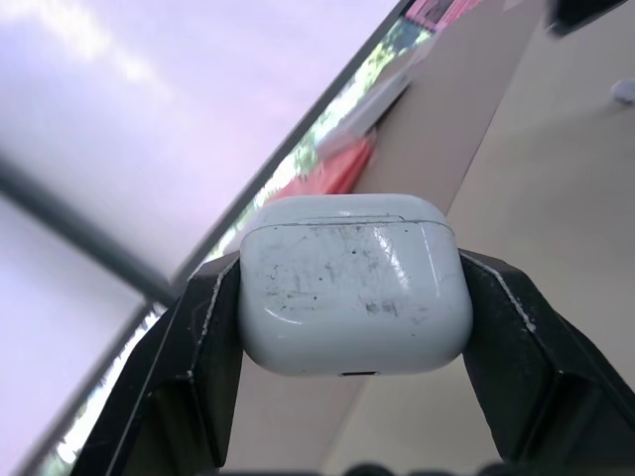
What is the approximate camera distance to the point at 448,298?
81mm

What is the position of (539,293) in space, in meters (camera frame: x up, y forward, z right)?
(-0.010, 0.072, 0.041)

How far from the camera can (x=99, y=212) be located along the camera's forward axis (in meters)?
0.714

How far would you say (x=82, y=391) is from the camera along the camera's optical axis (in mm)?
665

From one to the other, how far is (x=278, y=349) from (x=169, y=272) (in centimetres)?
74.1

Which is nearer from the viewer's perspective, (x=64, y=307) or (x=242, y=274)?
(x=242, y=274)

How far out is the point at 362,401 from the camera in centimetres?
23.1

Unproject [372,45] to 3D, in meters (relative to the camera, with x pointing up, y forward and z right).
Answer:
(0.467, 0.929, 0.128)

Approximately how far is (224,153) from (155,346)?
782 mm

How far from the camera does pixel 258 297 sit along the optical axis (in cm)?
8.0

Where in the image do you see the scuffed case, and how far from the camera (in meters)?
(353, 282), 0.082 meters

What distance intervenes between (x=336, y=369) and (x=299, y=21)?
95.7cm

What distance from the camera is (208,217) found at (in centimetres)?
78.8

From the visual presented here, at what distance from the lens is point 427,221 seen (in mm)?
92

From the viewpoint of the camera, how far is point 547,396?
0.204 ft

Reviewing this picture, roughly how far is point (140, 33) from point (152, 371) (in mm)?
864

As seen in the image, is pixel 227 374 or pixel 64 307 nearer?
pixel 227 374

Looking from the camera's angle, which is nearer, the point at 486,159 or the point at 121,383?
the point at 121,383
